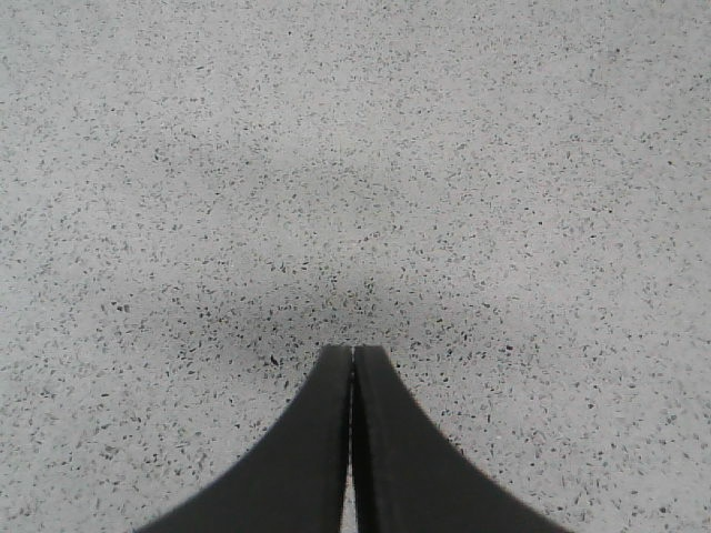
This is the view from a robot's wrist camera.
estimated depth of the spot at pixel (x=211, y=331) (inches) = 11.1
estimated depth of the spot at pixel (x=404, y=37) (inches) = 14.3
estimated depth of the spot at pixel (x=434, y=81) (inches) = 13.8
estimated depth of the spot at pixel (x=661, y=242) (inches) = 12.0
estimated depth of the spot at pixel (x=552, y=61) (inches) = 14.0
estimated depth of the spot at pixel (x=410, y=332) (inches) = 11.1
